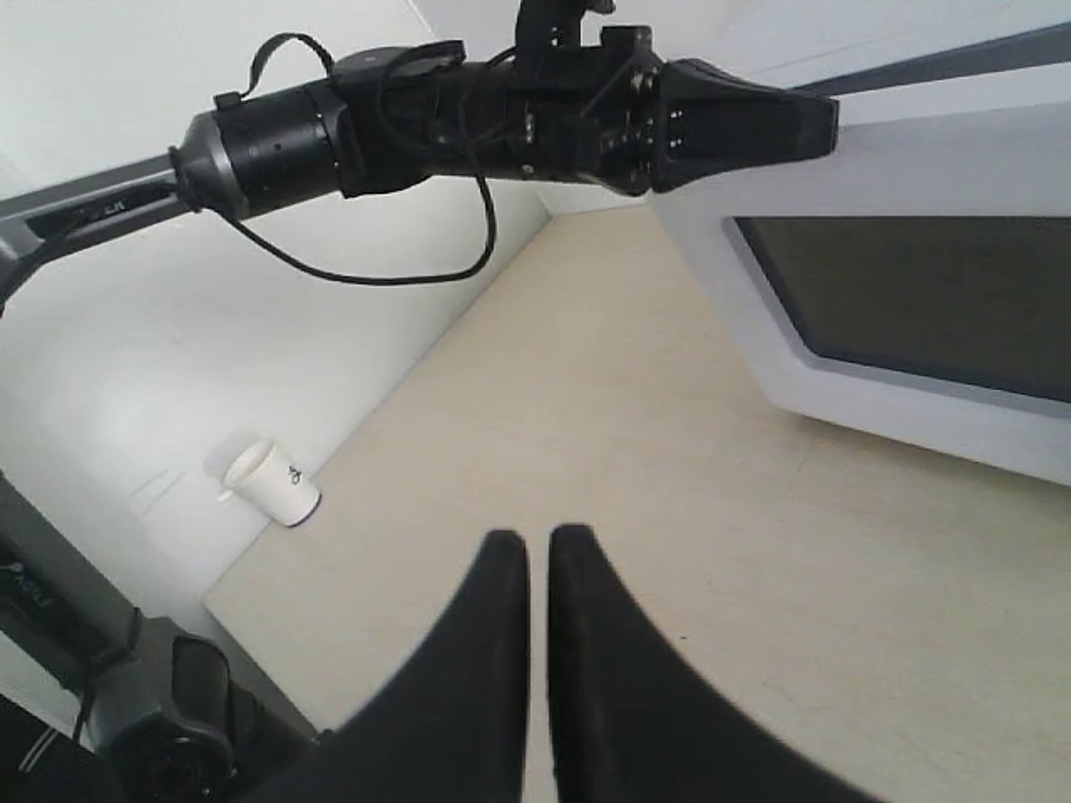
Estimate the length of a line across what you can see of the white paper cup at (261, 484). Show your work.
Actual span ≈ 10.4 cm
Edges: (236, 459), (300, 523)
Span in the image = √((300 − 236)² + (523 − 459)²) = 91 px
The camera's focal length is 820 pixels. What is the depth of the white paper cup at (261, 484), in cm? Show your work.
Distance = focal length × actual span / span in the image = 820 × 10.4 / 91 = 93.7 cm
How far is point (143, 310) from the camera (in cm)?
90.9
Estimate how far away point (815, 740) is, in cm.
44.3
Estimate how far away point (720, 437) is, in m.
0.667
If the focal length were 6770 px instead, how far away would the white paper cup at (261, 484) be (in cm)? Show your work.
Distance = focal length × actual span / span in the image = 6770 × 10.4 / 91 = 773.7 cm
